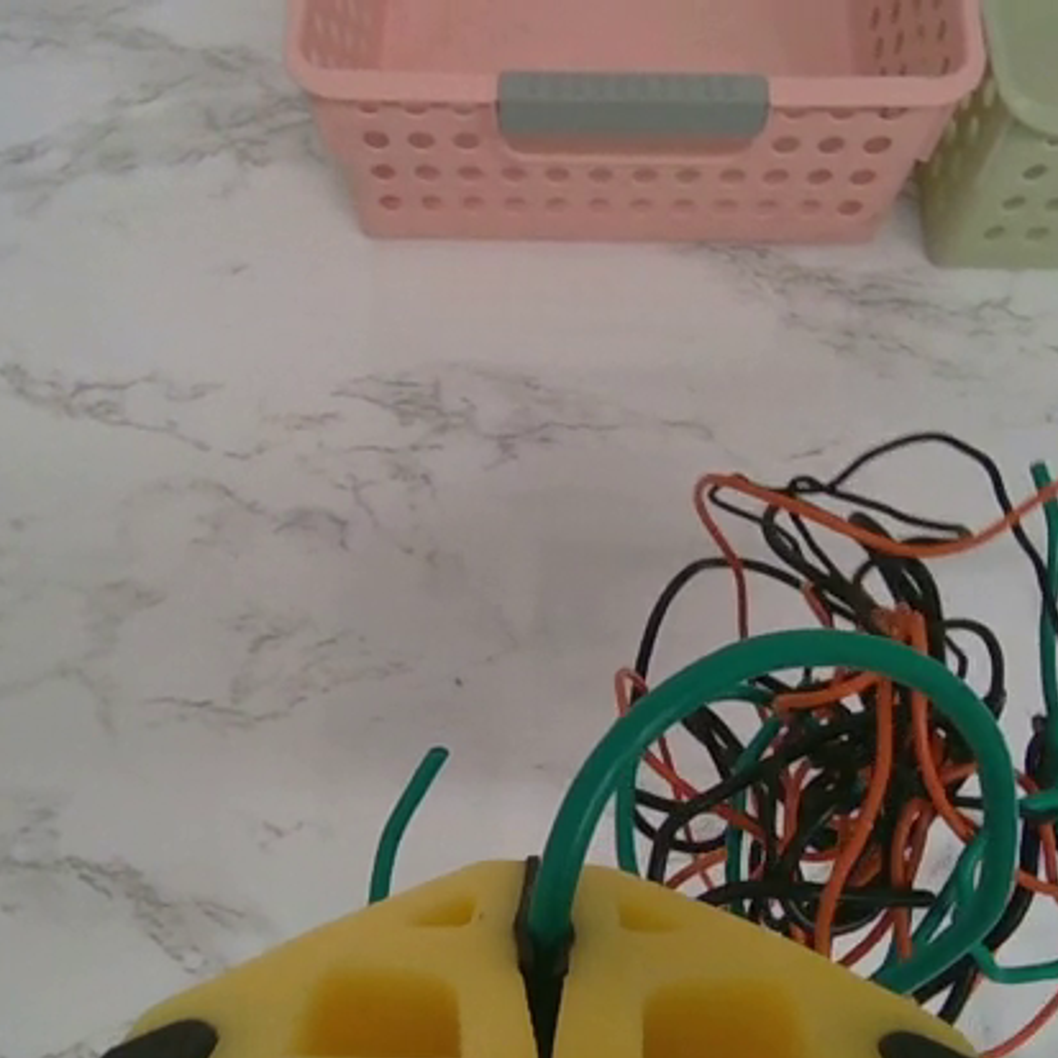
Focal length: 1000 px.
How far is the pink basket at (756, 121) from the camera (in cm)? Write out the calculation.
Actual span: about 19.4 cm
Opposite edges: (318, 120), (946, 120)
Span in pixels = 946 - 318 = 628 px
Distance from the camera = focal length * actual span / span in pixels = 1000 * 19.4 / 628 = 30.9 cm
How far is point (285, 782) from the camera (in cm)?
30.8
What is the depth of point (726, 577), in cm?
33.0
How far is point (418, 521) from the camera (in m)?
0.337
